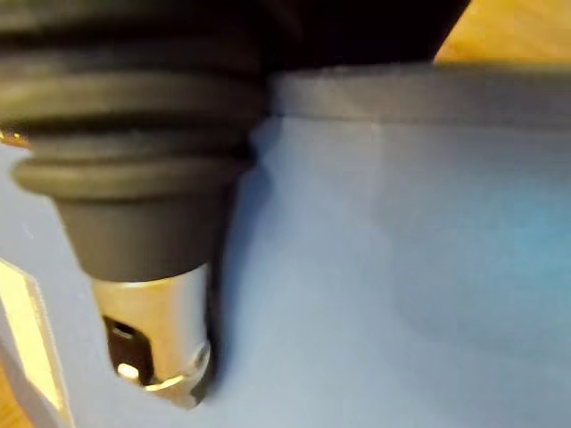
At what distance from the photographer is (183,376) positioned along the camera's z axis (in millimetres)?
122

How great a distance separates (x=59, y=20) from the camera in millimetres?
87

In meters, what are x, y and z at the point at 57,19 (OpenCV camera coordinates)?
(-0.073, -0.069, 0.086)

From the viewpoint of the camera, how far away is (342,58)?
0.304ft

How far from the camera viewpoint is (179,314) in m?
0.106

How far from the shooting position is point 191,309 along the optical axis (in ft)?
0.359

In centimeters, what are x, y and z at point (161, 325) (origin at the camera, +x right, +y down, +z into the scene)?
(-4.6, 4.0, 10.6)

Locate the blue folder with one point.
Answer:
(376, 268)

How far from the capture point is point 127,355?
4.48 inches

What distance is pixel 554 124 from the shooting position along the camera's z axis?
0.283 ft

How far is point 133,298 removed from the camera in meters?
0.103
